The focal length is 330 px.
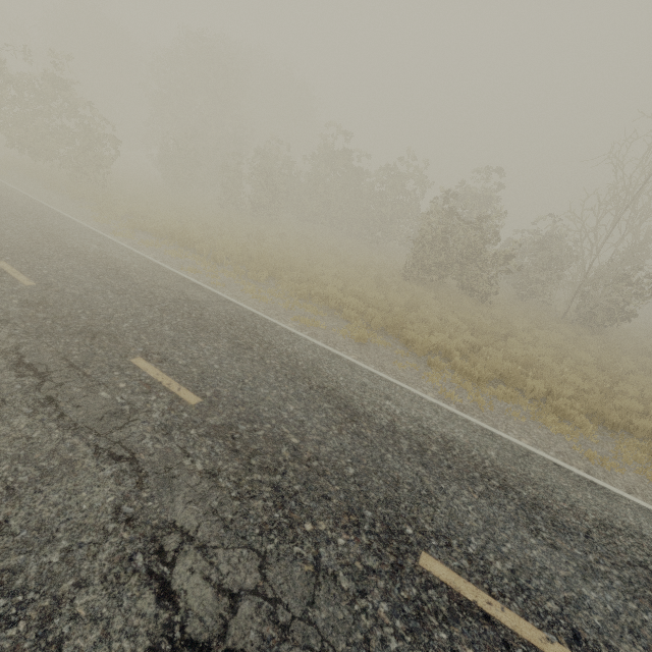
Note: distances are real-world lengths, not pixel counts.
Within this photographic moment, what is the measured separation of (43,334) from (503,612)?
7.28 meters

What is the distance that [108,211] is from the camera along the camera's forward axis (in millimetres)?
14758

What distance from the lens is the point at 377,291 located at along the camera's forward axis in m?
13.2

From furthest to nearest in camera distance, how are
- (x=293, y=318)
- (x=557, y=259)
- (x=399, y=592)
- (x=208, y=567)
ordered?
(x=557, y=259) > (x=293, y=318) > (x=399, y=592) > (x=208, y=567)

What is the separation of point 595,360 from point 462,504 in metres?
12.1

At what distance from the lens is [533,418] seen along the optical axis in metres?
7.44

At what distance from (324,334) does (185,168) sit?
945 inches

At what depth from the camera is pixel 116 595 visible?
104 inches

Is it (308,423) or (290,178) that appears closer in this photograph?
(308,423)

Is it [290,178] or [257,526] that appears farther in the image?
[290,178]

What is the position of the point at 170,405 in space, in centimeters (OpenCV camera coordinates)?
(-221, 114, 463)

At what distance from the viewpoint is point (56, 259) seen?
27.0ft

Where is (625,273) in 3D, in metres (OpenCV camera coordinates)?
(14.76, -2.59, 16.09)

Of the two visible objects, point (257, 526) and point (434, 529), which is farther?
point (434, 529)

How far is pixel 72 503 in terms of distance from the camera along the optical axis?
10.4 feet

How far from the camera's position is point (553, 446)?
6.70 meters

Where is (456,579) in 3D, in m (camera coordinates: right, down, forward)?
(1.37, 2.65, 3.42)

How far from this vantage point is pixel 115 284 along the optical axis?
7.77 meters

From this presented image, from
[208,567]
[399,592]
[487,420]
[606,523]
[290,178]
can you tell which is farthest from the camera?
[290,178]

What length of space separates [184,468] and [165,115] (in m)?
32.1

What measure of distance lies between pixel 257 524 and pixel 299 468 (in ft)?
2.96

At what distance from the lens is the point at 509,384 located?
8.45m
